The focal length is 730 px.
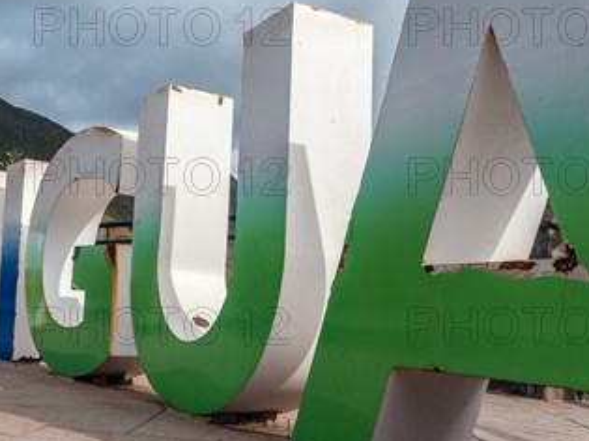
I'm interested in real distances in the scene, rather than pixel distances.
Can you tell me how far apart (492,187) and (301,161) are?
1369mm

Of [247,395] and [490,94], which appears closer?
[490,94]

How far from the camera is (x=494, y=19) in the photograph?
3542mm

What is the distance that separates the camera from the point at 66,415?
5.04 m

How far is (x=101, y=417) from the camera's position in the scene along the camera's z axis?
16.7 feet

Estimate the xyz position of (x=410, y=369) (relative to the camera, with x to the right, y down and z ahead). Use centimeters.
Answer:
(56, 73, 366)

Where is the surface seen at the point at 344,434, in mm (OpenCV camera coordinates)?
(269, 1166, 4007)

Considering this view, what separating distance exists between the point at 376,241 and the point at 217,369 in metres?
1.74

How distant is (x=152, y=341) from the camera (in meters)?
5.76

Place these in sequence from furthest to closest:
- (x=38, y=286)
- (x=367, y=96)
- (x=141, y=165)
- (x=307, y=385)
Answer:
(x=38, y=286) > (x=141, y=165) > (x=367, y=96) > (x=307, y=385)

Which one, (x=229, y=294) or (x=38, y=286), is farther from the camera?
(x=38, y=286)

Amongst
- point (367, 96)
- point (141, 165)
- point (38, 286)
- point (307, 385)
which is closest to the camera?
point (307, 385)

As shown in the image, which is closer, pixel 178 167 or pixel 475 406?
pixel 475 406

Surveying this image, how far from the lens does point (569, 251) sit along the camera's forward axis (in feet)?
10.2

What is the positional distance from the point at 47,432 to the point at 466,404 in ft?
8.07

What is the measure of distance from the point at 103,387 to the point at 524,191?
4.77 metres

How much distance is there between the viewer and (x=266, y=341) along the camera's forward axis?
463 cm

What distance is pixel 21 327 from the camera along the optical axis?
29.1 ft

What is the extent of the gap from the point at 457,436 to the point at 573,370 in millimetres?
1411

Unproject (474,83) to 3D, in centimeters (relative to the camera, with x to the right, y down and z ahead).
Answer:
(84, -65, 358)

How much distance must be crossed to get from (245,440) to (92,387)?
111 inches

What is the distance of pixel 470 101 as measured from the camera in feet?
11.8

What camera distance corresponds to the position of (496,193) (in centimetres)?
379
